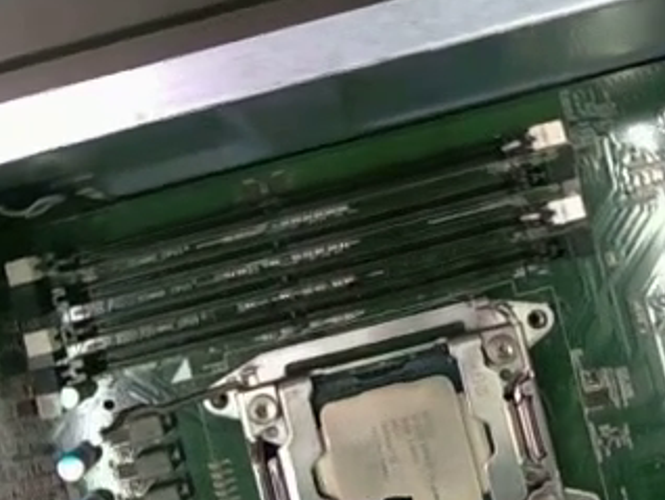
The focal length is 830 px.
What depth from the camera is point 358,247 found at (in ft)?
0.782

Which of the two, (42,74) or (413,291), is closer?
(42,74)

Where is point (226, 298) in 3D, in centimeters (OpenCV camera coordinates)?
(-3.0, 1.4, 24.0)

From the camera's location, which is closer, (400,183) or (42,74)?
(42,74)

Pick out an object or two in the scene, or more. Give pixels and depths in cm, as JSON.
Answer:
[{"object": "cpu cover", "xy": [523, 429], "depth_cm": 23.4}]

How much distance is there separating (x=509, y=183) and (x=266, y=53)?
155 millimetres

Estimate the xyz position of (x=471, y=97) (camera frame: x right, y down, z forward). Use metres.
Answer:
(0.038, -0.042, 0.225)

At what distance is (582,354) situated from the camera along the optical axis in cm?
23.9

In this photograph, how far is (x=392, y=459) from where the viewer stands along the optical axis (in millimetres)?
233

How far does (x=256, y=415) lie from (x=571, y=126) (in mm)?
122

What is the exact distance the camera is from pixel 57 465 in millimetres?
235

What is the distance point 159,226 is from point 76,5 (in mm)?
154

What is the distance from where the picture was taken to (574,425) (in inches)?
9.44

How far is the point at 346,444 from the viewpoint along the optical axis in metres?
0.233

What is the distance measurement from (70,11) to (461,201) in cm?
16.0

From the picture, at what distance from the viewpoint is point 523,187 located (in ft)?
0.768

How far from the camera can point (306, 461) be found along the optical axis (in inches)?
9.22
